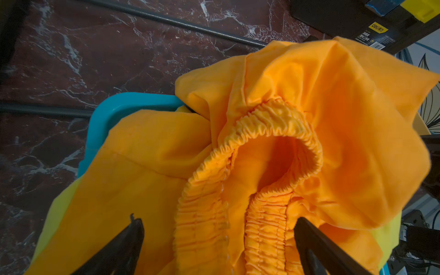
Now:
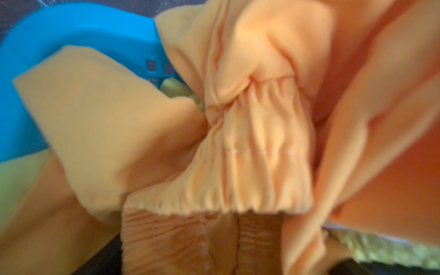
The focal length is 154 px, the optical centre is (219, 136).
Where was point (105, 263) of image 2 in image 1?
on the gripper
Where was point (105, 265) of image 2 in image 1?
on the gripper
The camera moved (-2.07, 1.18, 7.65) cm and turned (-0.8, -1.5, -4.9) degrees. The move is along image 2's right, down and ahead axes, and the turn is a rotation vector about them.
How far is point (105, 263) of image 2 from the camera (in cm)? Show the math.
Match in image 1: it moves with the camera, so can't triangulate
Depth by eye ≈ 6.3 cm
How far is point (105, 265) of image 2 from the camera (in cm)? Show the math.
Match in image 1: it moves with the camera, so can't triangulate
Depth by eye ≈ 6.2 cm
